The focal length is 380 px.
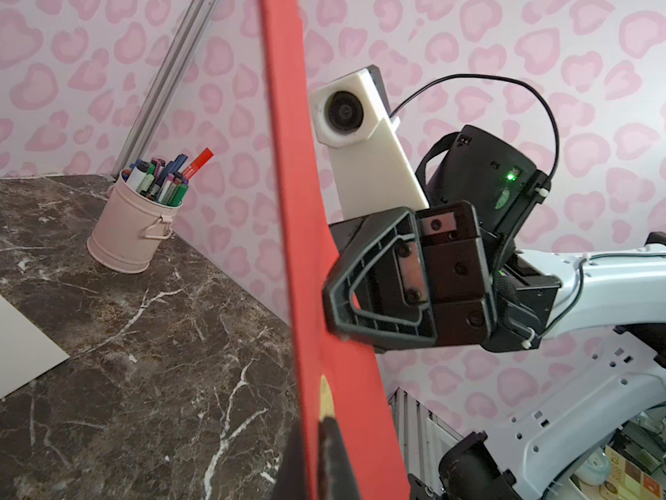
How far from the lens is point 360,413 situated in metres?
0.14

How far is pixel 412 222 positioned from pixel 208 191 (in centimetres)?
68.9

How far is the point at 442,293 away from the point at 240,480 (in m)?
0.33

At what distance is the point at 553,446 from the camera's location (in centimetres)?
42.7

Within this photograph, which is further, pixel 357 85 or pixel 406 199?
pixel 406 199

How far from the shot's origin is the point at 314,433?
7.5 centimetres

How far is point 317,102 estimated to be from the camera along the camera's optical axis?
195 millimetres

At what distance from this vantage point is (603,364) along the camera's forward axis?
43.4 centimetres

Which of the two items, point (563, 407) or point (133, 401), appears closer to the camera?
point (133, 401)

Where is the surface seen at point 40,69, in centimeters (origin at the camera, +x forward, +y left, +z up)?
(51.7, 42.3, 24.5)

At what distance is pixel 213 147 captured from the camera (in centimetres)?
77.9

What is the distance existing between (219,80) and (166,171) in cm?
29.0

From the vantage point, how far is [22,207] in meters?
0.52

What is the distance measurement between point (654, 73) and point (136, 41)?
883 millimetres

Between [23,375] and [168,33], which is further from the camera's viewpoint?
[168,33]

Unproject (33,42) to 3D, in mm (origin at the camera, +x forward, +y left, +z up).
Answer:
(486, 410, 266)

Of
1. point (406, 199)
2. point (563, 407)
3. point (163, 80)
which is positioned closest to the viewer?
point (406, 199)

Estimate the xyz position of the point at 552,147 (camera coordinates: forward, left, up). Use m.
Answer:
(0.692, -0.391, 0.173)

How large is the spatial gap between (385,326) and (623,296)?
0.28m

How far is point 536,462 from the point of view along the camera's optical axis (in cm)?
43.0

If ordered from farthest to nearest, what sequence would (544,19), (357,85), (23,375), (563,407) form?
(544,19) → (563,407) → (23,375) → (357,85)

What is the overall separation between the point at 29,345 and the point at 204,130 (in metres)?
0.52

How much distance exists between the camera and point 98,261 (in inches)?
20.92
